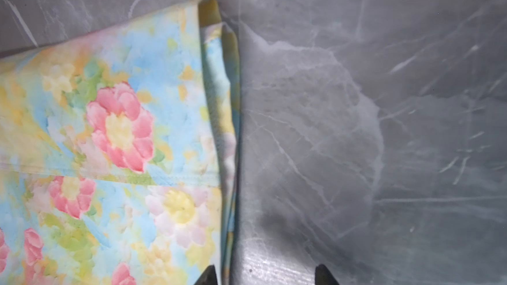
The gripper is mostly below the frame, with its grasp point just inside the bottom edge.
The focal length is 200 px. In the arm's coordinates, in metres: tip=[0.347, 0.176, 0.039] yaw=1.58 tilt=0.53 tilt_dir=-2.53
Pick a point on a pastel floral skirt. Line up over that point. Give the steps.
Pastel floral skirt: at (117, 106)
Where the gripper would land: (277, 250)
Offset right in the picture ≈ -0.101 m
Offset up in the picture ≈ 0.085 m
Picture right, in the arm's axes = (cos(yaw), sin(yaw)) = (cos(1.58), sin(1.58)) = (-0.009, 1.000)
Picture up, in the arm's axes = (-sin(yaw), cos(yaw)) = (-1.000, -0.009)
Move = offset right × picture right + offset up × picture up = -0.101 × (-0.009, 1.000) + 0.085 × (-1.000, -0.009) = (-0.084, -0.102) m
Goal = tip + move = (0.347, 0.176) + (-0.084, -0.102) = (0.263, 0.074) m
Distance to move = √((-0.084)² + (-0.102)²) = 0.132 m
Lined up before the move (within 0.02 m)? 0.132 ≥ 0.02, so no
